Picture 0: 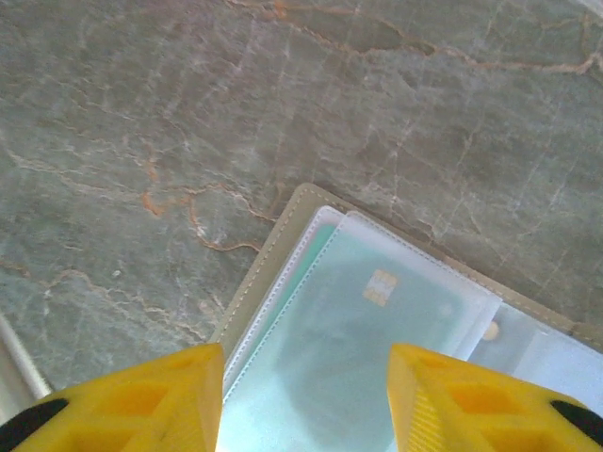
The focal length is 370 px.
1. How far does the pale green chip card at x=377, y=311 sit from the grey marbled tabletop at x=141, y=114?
approximately 0.135 m
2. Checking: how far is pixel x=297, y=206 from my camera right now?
approximately 0.145 m
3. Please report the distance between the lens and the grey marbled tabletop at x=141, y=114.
approximately 0.168 m
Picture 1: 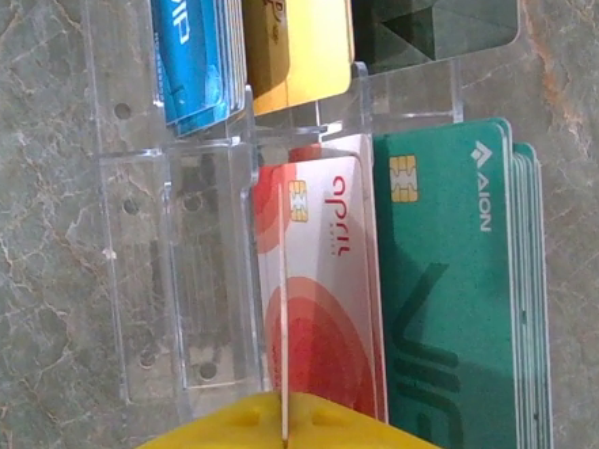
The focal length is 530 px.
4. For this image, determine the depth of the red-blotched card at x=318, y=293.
approximately 0.139 m
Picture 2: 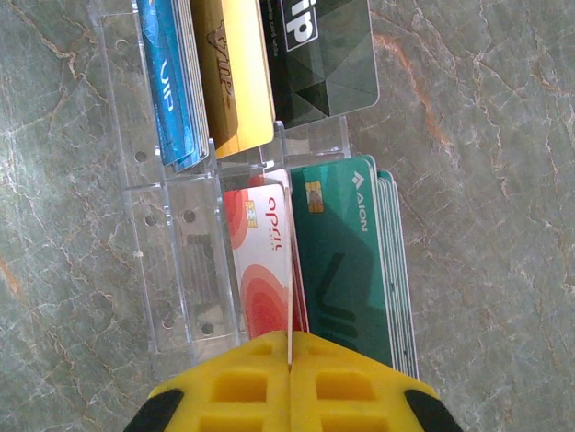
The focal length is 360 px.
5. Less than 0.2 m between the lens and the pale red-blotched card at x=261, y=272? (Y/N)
Y
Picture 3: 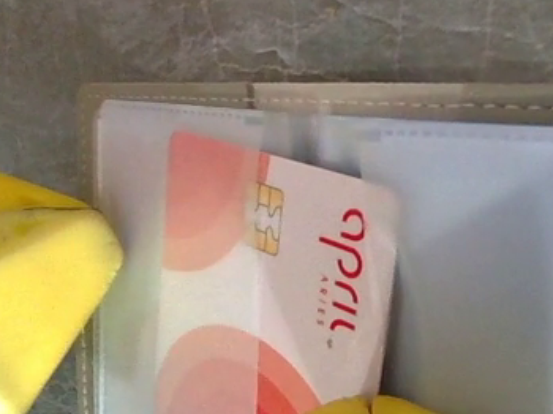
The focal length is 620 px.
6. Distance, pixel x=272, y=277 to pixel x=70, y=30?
approximately 0.092 m
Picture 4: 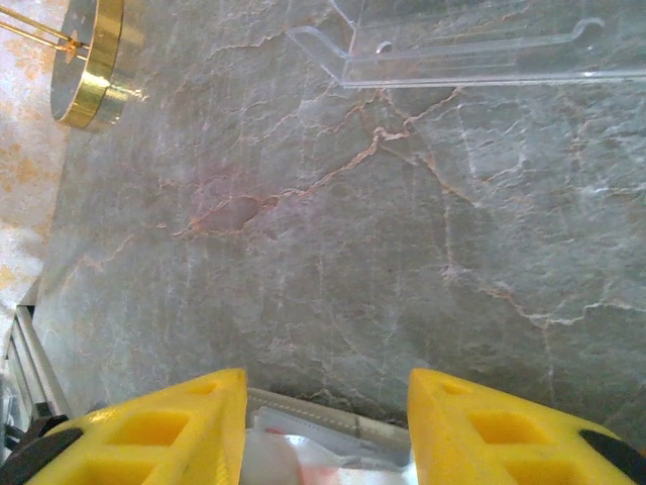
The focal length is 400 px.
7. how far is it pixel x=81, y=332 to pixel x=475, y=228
approximately 0.343 m
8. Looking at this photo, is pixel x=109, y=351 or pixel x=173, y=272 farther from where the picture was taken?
pixel x=109, y=351
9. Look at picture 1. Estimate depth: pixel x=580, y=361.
approximately 0.242 m
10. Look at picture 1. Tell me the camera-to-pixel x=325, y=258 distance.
approximately 0.136 m
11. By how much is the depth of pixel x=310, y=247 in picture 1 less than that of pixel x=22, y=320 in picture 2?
0.063 m
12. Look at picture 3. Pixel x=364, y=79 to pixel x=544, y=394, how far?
approximately 0.053 m
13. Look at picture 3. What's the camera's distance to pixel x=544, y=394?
approximately 0.076 m
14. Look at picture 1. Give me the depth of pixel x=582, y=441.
approximately 0.246 m
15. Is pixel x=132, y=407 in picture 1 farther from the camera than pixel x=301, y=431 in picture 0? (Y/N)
Y
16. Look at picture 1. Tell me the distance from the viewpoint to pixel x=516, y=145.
approximately 0.106 m
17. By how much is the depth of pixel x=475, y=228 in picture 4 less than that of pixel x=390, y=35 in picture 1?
0.021 m
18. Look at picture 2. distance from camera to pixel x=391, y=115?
approximately 0.225 m
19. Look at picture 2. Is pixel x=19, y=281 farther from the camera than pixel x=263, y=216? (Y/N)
Y
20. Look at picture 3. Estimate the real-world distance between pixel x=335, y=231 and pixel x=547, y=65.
approximately 0.039 m
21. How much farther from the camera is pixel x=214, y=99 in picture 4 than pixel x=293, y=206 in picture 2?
0.083 m
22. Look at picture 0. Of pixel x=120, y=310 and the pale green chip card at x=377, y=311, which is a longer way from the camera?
pixel x=120, y=310
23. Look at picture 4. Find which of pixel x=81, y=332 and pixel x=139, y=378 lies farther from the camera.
pixel x=81, y=332
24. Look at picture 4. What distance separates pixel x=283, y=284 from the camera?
approximately 0.160 m
